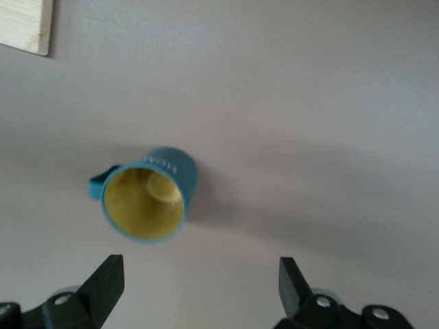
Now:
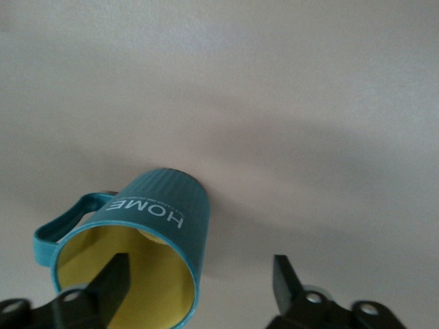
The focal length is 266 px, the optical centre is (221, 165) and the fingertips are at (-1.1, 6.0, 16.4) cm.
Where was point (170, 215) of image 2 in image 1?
[168, 165]
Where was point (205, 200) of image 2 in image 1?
[193, 168]
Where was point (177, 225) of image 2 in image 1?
[172, 172]
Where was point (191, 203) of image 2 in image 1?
[183, 165]
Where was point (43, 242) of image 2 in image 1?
[94, 183]
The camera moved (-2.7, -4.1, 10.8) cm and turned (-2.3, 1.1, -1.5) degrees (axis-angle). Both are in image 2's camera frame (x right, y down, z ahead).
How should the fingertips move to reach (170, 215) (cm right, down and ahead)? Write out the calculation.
Same point in image 1: (168, 165)
Lens distortion: small
Corrected for the turn = (168, 165) rotated by (2.3, -1.1, 1.5) degrees = (163, 153)
Parallax in y = 153 − 215 = -62 px
Pixels from centre = 153 − 165 = -12 px
Depth = (focal length × move down − pixels from centre × move ahead) / parallax = (266 × (-4.1) − (-12) × 10.8) / (-62) = (-1090.6 − (-129.6)) / (-62) = -961 / (-62) = 15.5 cm
Right of the camera = (x − centre x) × depth / focal length = (170 − 221) × 15.5 / 266 = -3.0 cm
Down from the camera = (y − centre y) × depth / focal length = (215 − 165) × 15.5 / 266 = 2.9 cm
From the fingertips = (right, down, depth) − fingertips = (-3.0, 2.9, 15.5) − (-1.1, 6.0, 16.4) = (-1.9, -3.1, -0.9) cm
Would closing now pinch that exact spot? no
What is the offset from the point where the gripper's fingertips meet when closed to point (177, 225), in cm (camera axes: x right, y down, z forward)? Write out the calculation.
Same point in image 1: (172, 172)
Lens distortion: small
Corrected for the turn = (172, 172) rotated by (2.3, -1.1, 1.5) degrees = (167, 160)
Parallax in y = 160 − 225 = -65 px
Pixels from centre = 160 − 165 = -5 px
Depth = (focal length × move down − pixels from centre × move ahead) / parallax = (266 × (-4.1) − (-5) × 10.8) / (-65) = (-1090.6 − (-54)) / (-65) = -1036.6 / (-65) = 15.9 cm
Right of the camera = (x − centre x) × depth / focal length = (177 − 221) × 15.9 / 266 = -2.6 cm
Down from the camera = (y − centre y) × depth / focal length = (225 − 165) × 15.9 / 266 = 3.6 cm
From the fingertips = (right, down, depth) − fingertips = (-2.6, 3.6, 15.9) − (-1.1, 6.0, 16.4) = (-1.5, -2.4, -0.5) cm
Would closing now pinch that exact spot? no
